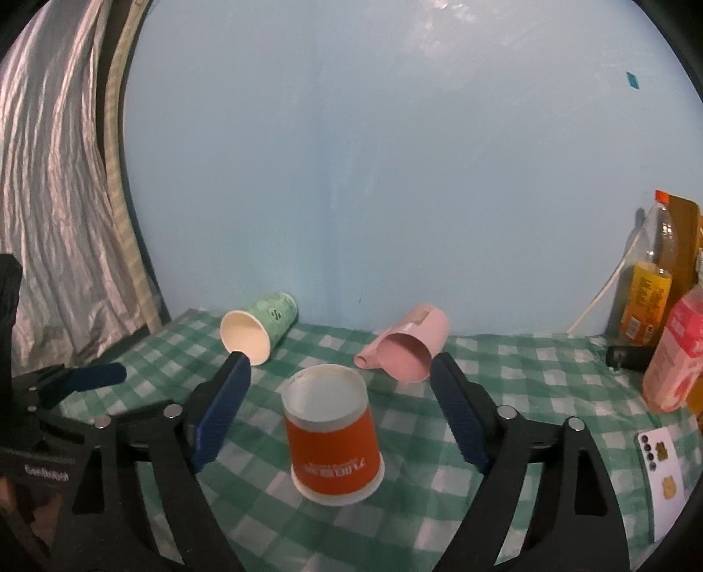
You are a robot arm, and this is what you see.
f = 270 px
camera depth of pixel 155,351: 409 mm
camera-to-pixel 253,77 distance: 350 mm
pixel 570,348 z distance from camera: 316 mm
